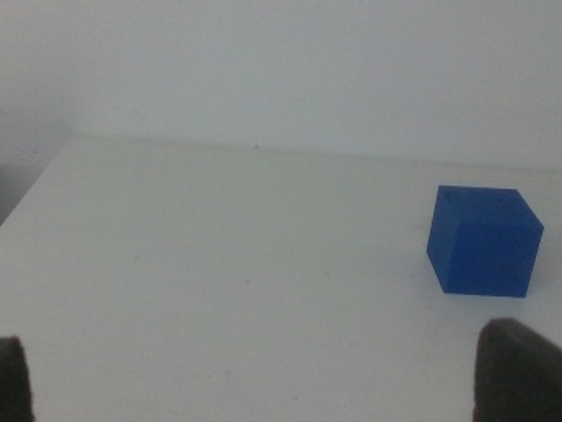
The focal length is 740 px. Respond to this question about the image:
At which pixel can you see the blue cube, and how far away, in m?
(482, 240), 0.453 m

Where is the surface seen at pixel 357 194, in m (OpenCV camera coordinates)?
(0.061, -0.013, 0.596)

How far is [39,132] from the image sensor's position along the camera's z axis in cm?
66.1

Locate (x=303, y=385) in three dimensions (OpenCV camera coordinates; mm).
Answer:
(12, 91, 388)

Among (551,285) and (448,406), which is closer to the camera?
(448,406)

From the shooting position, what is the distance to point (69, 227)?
0.519 meters

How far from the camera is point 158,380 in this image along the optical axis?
382 mm

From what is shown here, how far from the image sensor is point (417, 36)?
0.605 metres

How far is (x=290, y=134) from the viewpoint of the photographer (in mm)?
652

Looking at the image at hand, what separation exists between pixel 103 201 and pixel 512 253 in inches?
11.64

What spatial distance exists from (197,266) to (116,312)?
0.071m

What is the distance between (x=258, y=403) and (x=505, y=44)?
1.247 ft

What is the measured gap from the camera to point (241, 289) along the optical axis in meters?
0.462

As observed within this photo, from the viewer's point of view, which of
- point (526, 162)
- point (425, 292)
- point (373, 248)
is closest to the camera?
point (425, 292)

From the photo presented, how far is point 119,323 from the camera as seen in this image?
16.63 inches

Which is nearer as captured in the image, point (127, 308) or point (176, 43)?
point (127, 308)

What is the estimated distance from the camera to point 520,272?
1.526 ft

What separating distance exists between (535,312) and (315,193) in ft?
0.647
